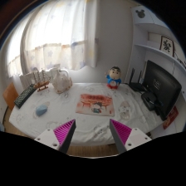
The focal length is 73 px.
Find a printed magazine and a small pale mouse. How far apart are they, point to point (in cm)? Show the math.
Printed magazine: pixel (94, 103), depth ≈ 53.7 cm
Small pale mouse: pixel (41, 109), depth ≈ 38.7 cm
Offset in the image plane ≈ 35.3 cm
Depth offset = 53.7 - 38.7 = 15.0 cm
Straight-line distance = √(offset in the image plane² + depth offset²) = √(35.3² + 15.0²) = 38.4 cm
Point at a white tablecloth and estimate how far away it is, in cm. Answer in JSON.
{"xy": [83, 118], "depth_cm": 42.6}
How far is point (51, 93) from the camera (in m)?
0.578
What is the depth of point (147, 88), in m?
0.627
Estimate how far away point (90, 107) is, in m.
0.502
